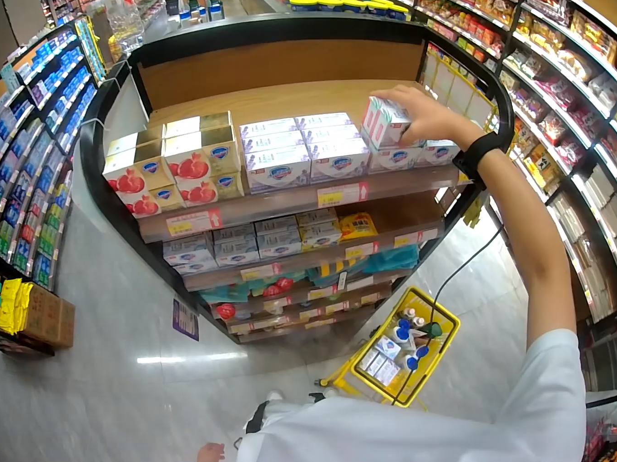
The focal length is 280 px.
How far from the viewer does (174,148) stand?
0.33 meters

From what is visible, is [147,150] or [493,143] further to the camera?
[147,150]

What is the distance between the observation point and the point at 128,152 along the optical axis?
1.068ft

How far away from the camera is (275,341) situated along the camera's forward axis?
4.604 ft

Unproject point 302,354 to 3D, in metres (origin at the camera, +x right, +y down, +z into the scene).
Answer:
(-0.024, 0.650, 1.372)

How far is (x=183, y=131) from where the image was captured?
1.145ft

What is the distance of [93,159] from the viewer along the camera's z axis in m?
0.29

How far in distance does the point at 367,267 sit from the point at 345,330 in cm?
67.2

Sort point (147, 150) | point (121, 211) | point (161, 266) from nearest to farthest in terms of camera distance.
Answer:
point (147, 150) → point (121, 211) → point (161, 266)

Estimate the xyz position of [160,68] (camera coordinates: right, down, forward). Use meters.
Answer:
(-0.323, -0.370, 0.484)

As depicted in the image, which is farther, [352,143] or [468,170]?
[352,143]

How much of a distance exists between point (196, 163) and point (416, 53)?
0.68 meters

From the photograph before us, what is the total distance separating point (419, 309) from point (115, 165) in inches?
44.66

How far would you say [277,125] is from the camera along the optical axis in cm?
44.9

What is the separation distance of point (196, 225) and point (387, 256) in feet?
2.11

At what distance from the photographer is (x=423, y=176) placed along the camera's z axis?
1.753ft

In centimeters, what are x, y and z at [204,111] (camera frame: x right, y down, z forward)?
(-23.0, -27.2, 55.7)

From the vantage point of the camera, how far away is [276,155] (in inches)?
16.21

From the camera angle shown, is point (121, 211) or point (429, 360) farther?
point (429, 360)

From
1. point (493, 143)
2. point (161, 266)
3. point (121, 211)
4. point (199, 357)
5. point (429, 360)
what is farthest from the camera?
point (199, 357)

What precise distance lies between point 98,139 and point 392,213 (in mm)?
747

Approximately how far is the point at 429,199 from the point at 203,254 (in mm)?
664

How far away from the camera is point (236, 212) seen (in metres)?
0.46
